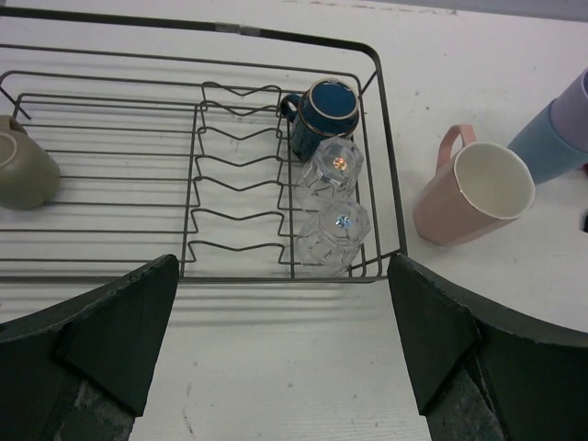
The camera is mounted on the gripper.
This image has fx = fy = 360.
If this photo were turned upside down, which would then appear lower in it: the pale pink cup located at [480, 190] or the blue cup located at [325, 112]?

The blue cup

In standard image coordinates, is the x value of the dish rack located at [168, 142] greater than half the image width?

No

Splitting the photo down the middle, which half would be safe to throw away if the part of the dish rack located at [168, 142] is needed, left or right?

Right

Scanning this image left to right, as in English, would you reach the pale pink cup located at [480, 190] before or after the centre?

After

